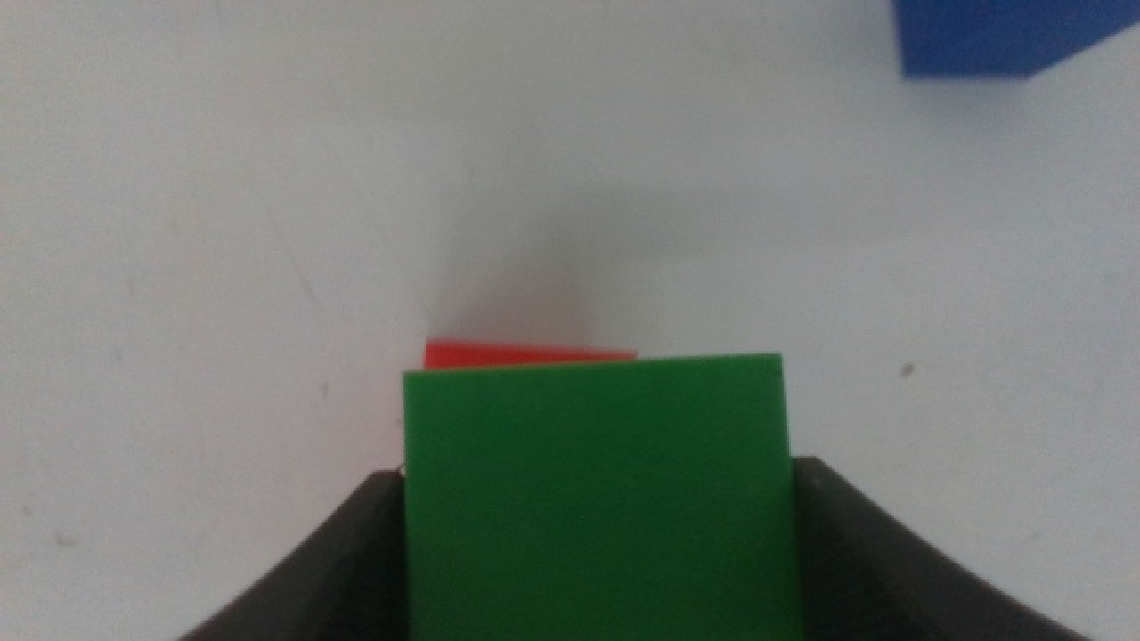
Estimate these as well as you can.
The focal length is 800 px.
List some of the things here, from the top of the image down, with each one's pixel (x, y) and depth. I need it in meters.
- blue block: [937, 38], 0.253 m
- red block: [437, 353], 0.226 m

